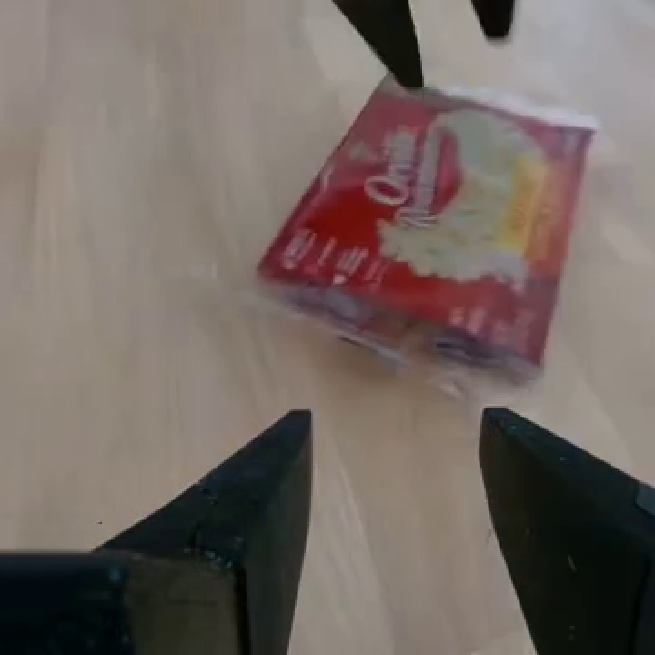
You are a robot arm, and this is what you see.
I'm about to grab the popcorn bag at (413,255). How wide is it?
4.2 inches
